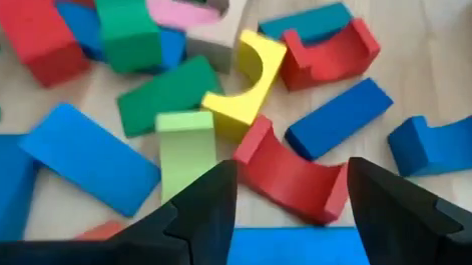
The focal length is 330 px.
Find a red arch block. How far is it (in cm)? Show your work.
Pixel: (303, 185)
Edges: (242, 143), (344, 203)
Apparent size = √((344 - 242)² + (203 - 143)²) = 118 px
True size ≈ 5.8 cm
Distance from the camera = focal length · true size / apparent size = 330 · 5.8 / 118 = 16.2 cm
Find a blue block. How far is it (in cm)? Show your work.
Pixel: (73, 146)
Edges: (41, 123), (146, 197)
Apparent size = √((146 - 41)² + (197 - 123)²) = 128 px
True size ≈ 6.3 cm
Distance from the camera = focal length · true size / apparent size = 330 · 6.3 / 128 = 16.2 cm
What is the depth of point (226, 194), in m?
0.090
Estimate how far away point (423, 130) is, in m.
0.185
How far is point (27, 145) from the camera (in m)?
0.153
